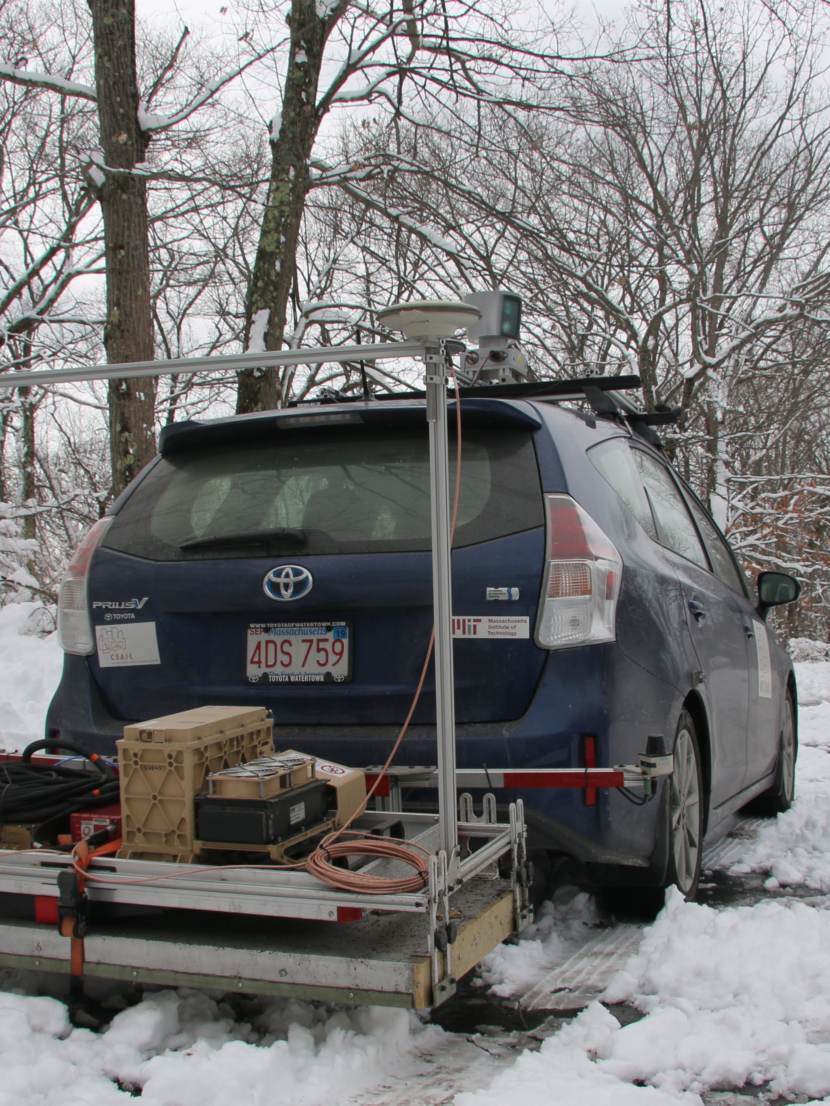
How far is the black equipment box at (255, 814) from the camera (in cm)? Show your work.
Endpoints: (195, 826), (328, 806)
Physical span: about 33.6 cm
Span in the image = sqrt((328 - 195)^2 + (826 - 806)^2) = 134 px
Focal length: about 1160 px
Depth = focal length * physical span / span in the image = 1160 * 33.6 / 134 = 290.9 cm
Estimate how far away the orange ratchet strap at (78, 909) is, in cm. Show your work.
Endpoints: (111, 831), (71, 966)
Physical span: about 34.7 cm
Span in the image = sqrt((111 - 71)^2 + (966 - 831)^2) = 141 px
Depth = focal length * physical span / span in the image = 1160 * 34.7 / 141 = 285.5 cm
